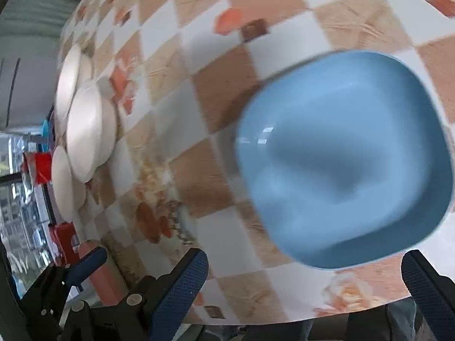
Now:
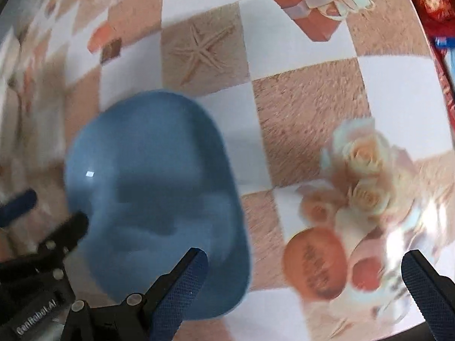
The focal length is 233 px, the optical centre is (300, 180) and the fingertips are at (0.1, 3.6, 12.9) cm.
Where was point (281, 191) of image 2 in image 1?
out of view
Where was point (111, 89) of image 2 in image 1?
[269, 60]
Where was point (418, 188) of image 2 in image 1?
out of view
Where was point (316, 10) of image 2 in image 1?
out of view
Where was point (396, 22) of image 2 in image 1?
out of view
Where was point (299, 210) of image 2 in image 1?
out of view
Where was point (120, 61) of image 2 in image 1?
[272, 37]
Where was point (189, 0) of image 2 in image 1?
out of view
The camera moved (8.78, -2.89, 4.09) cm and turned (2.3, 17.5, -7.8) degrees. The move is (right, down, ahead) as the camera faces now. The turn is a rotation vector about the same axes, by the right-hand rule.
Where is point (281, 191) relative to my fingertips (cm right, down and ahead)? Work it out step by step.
Match in image 1: out of view, so can't triangulate
Estimated depth ≈ 14.3 cm
Right of the camera = (x - centre x) × depth / focal length = (281 - 300) × 14.3 / 233 = -1.2 cm
Down from the camera = (y - centre y) × depth / focal length = (191 - 180) × 14.3 / 233 = 0.7 cm
From the fingertips = (right, down, depth) - fingertips = (-1.2, 0.7, 14.3) - (0.1, 3.6, 12.9) = (-1.3, -2.9, 1.4) cm
Between the fingers? no
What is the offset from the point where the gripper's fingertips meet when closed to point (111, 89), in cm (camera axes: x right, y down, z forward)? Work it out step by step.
Match in image 1: (269, 60)
Lens distortion: too large to triangulate
Estimated depth ≈ 13.4 cm
Right of the camera ≈ -15.8 cm
Down from the camera ≈ -7.7 cm
From the fingertips = (right, down, depth) - fingertips = (-15.8, -7.7, 13.4) - (0.1, 3.6, 12.9) = (-15.9, -11.3, 0.5) cm
Between the fingers? no
